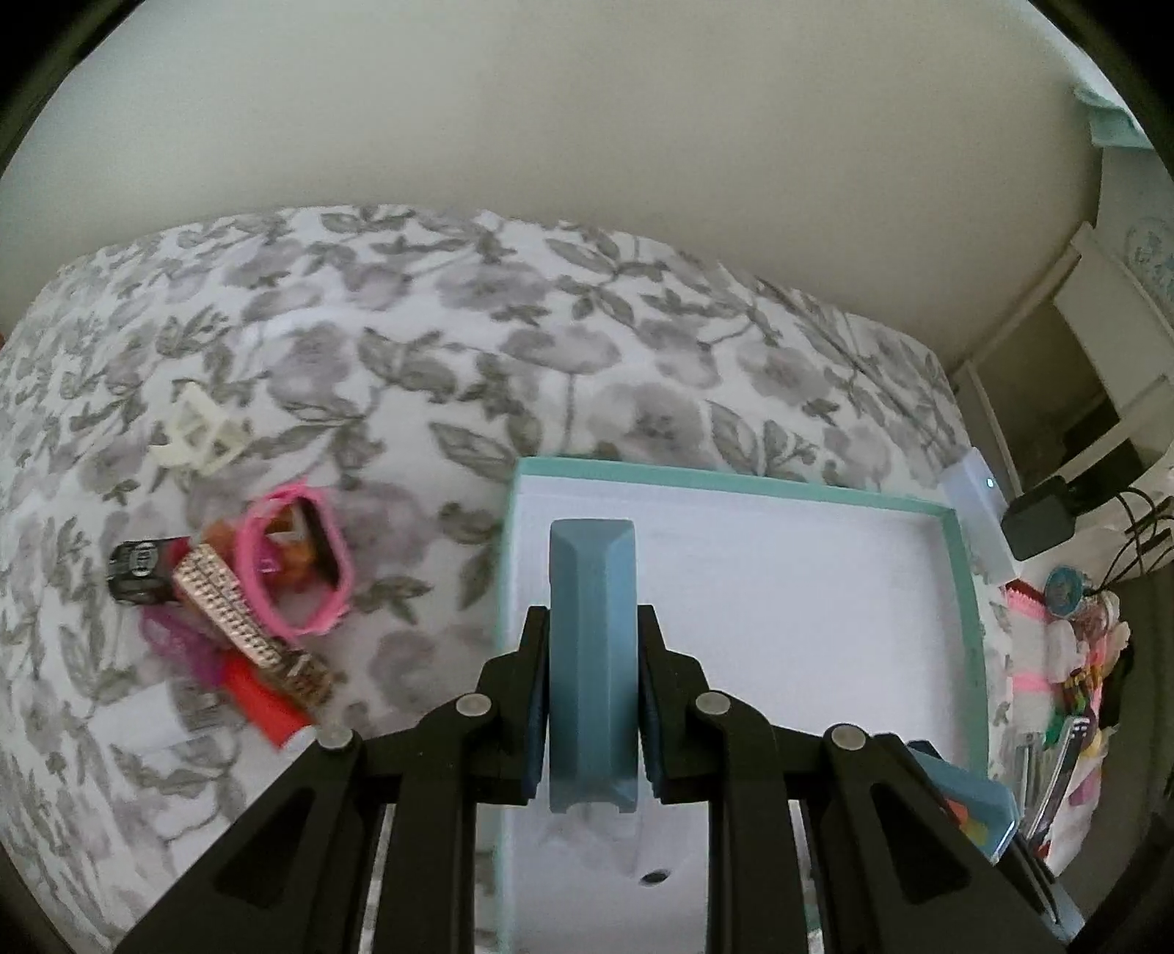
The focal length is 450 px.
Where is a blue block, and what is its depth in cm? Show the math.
Position in the image: (593, 555)
Endpoints: (549, 665), (637, 665)
Span in the image = 637 - 549 = 88 px
Physical span ≈ 1.9 cm
Distance from the camera = focal length · physical span / span in the image = 450 · 1.9 / 88 = 9.7 cm
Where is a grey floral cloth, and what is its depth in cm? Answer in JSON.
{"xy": [393, 352], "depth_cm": 23.8}
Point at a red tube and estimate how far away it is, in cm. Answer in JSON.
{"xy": [263, 704], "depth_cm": 13.4}
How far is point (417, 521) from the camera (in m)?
0.203
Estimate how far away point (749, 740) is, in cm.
6.8
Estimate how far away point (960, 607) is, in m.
0.221
